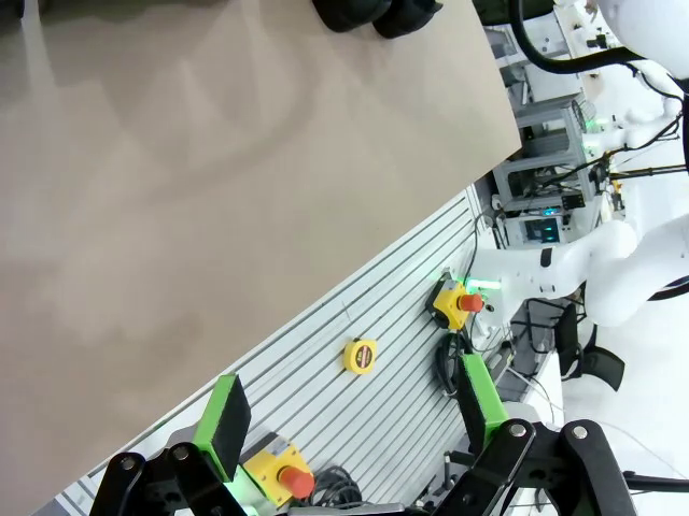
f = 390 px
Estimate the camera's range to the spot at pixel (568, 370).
2.40 m
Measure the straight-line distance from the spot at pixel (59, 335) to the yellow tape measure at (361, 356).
0.48 m
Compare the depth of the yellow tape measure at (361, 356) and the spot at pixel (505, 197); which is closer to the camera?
the yellow tape measure at (361, 356)
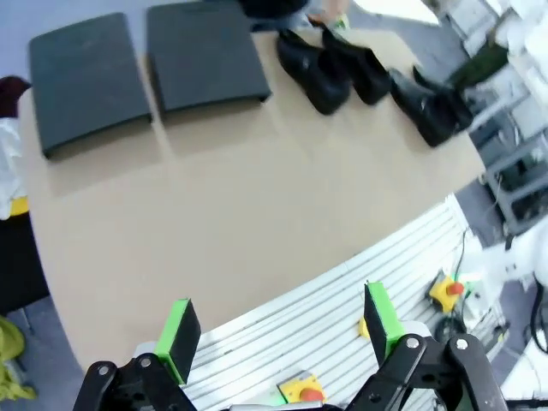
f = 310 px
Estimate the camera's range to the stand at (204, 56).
0.54 m
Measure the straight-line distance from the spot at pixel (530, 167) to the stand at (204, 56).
2.93 m
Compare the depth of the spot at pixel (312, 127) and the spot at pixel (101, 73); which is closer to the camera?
the spot at pixel (101, 73)
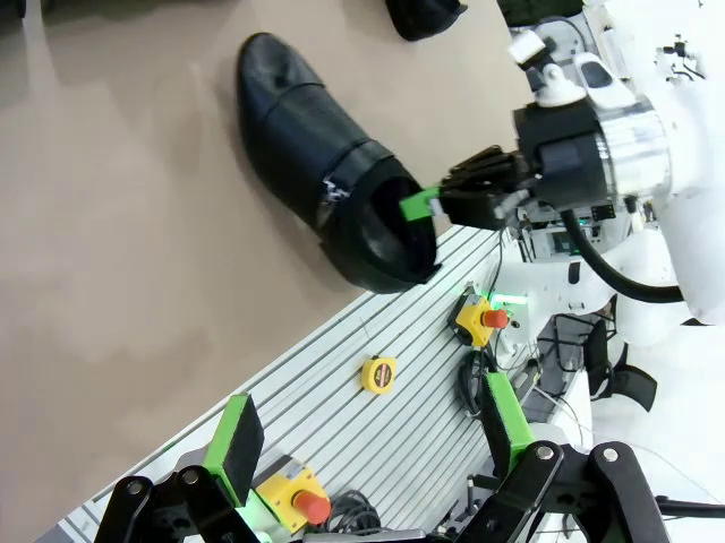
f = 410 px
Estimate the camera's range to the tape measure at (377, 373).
0.64 m
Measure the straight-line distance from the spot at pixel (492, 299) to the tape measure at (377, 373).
0.37 m
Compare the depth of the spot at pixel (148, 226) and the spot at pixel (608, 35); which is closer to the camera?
the spot at pixel (148, 226)
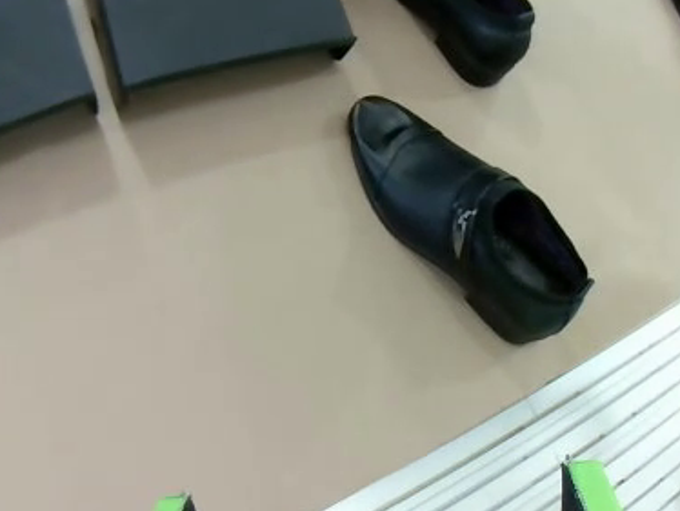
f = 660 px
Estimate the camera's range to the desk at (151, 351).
0.50 m
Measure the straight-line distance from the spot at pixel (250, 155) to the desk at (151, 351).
0.20 m
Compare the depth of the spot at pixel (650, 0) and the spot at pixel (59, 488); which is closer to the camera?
the spot at pixel (59, 488)
